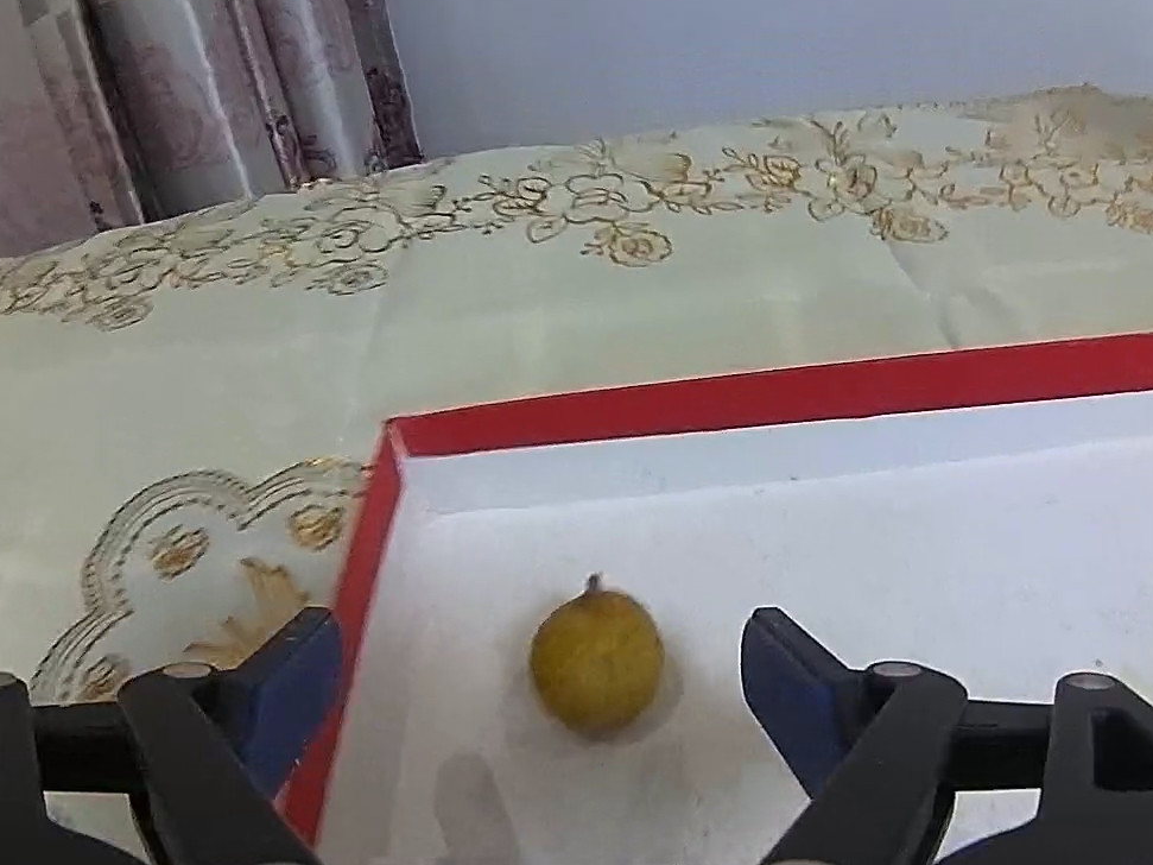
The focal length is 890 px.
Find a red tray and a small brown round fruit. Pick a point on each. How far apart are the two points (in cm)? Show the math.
Red tray: pixel (787, 395), depth: about 23.7 cm
Small brown round fruit: pixel (594, 675), depth: about 18.4 cm
Difference in the image plane: about 8.2 cm
Depth difference = 23.7 - 18.4 = 5.3 cm
Total distance = sqrt(difference in the image plane^2 + depth difference^2) = sqrt(8.2^2 + 5.3^2) = 9.8 cm
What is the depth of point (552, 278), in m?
0.355
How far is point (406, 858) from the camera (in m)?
0.177
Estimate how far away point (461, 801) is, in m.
0.187
